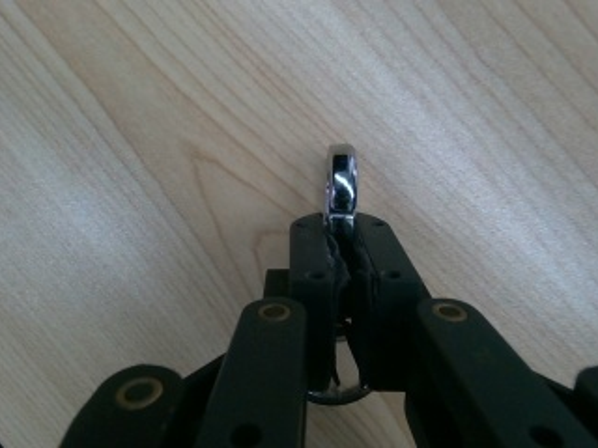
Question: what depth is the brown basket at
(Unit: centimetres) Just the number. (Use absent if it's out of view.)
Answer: absent

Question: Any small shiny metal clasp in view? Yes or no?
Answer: yes

